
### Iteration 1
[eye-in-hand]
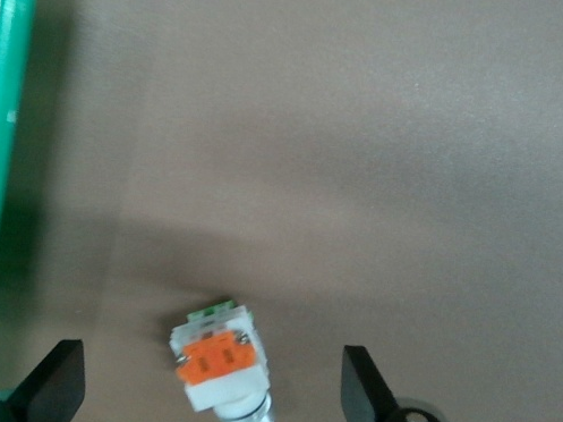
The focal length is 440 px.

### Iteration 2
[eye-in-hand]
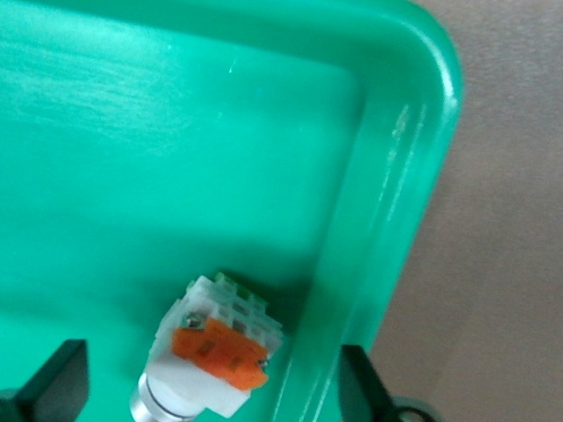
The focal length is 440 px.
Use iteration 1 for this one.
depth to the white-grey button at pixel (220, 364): 0.19 m.
